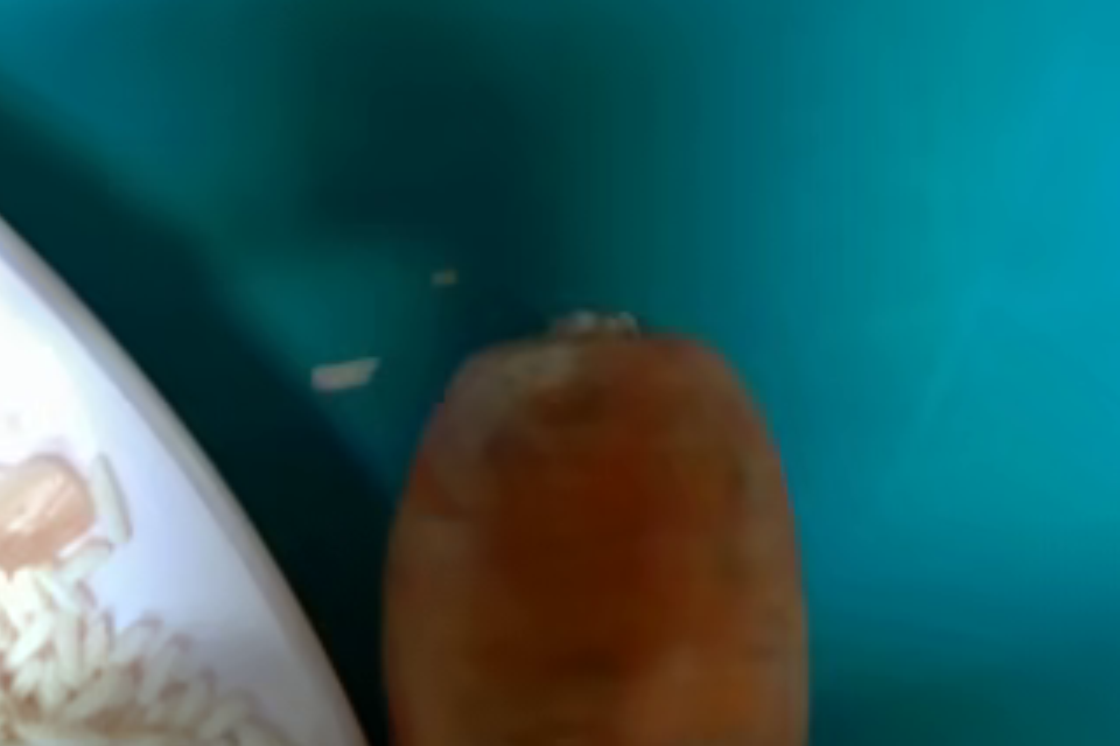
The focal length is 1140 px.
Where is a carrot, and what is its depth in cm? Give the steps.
Pixel: (593, 562)
Edge pixels: (393, 716), (803, 716)
Span in the image = 803 - 393 = 410 px
Physical span ≈ 2.9 cm
Depth = focal length · physical span / span in the image = 1140 · 2.9 / 410 = 8.1 cm
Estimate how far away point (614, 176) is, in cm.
9.3
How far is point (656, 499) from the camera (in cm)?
7.5
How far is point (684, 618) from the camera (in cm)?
7.4
